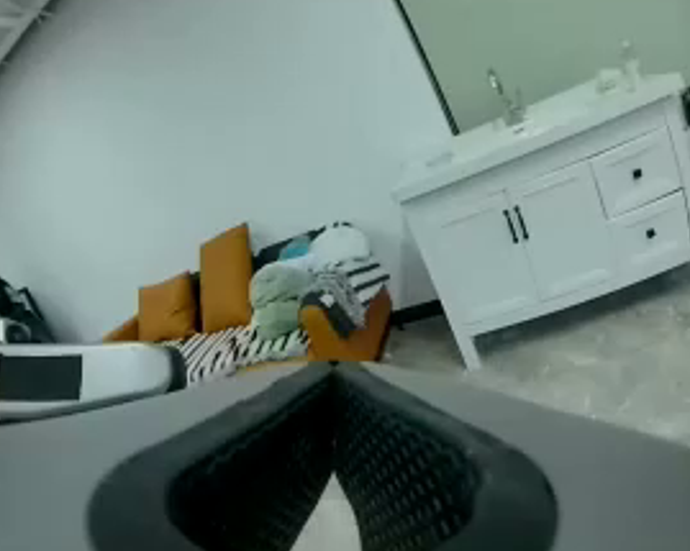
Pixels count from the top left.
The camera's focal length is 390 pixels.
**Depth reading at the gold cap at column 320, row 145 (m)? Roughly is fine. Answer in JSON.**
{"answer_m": null}

